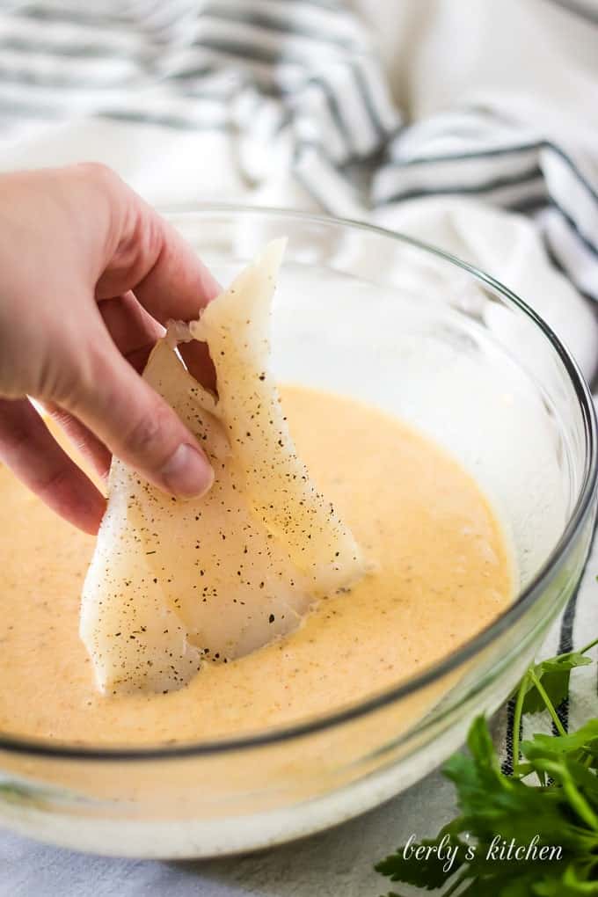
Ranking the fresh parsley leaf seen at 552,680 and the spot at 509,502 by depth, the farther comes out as the spot at 509,502.
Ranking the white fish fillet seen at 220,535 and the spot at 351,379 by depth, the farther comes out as the spot at 351,379.
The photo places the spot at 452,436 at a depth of 25.7 inches.
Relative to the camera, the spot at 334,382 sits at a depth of 27.0 inches.
